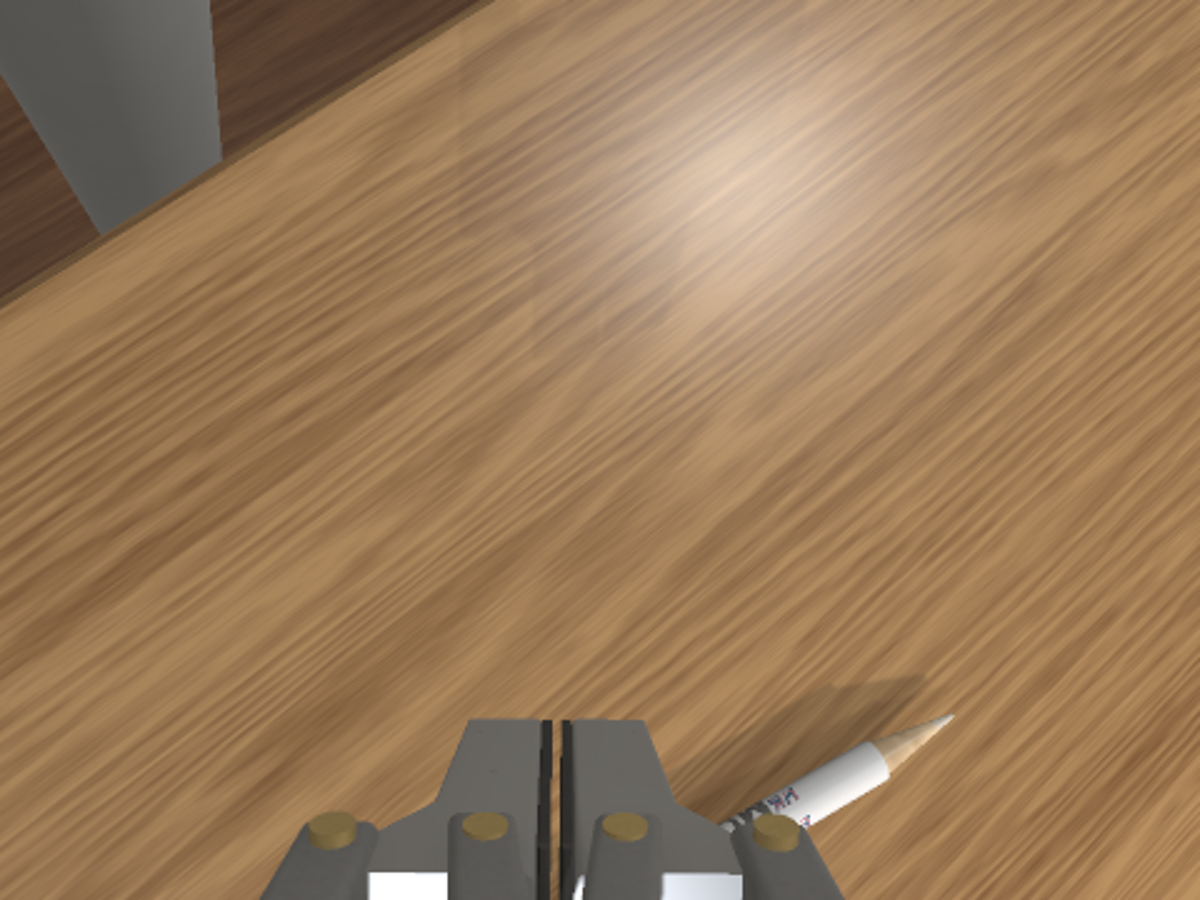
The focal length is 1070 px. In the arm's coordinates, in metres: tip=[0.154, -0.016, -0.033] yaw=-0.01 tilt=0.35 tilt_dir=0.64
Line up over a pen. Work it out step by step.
Pen: pixel (841, 778)
Going straight down, the gripper lands at: (461, 692)
Offset right in the picture ≈ 0.076 m
Offset up in the picture ≈ -0.019 m
Picture right, in the arm's axes = (cos(yaw), sin(yaw)) = (cos(-0.01), sin(-0.01)) = (1.000, -0.010)
Picture up, in the arm's axes = (-sin(yaw), cos(yaw)) = (0.010, 1.000)
Move = offset right × picture right + offset up × picture up = 0.076 × (1.000, -0.010) + (-0.019) × (0.010, 1.000) = (0.076, -0.020) m
Target = tip + move = (0.154, -0.016) + (0.076, -0.020) = (0.230, -0.036) m
Length of the move = √(0.076² + (-0.020)²) = 0.079 m
Already lined up (within 0.02 m)? 0.079 ≥ 0.02, so no
